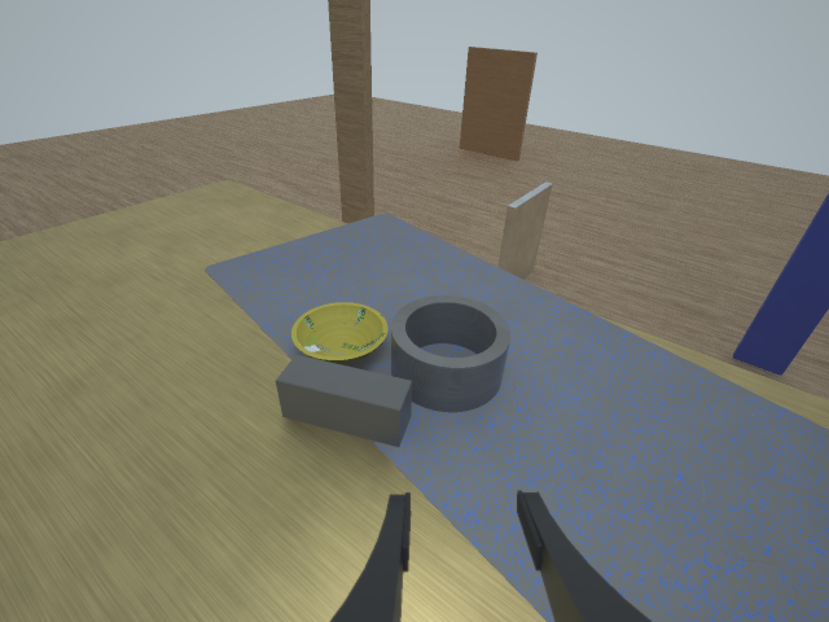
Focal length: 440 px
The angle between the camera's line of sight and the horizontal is 35 deg.
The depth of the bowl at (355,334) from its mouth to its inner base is 2.3 cm.
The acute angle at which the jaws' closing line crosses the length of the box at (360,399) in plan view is 16 deg.
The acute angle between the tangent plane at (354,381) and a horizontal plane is 0 deg.
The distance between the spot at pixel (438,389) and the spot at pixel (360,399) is 6.5 cm.
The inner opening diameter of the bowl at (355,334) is 7.7 cm.
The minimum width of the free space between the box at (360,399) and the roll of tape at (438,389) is 1.5 cm.
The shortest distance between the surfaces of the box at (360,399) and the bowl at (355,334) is 1.5 cm.
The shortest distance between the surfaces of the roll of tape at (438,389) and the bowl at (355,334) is 0.7 cm.
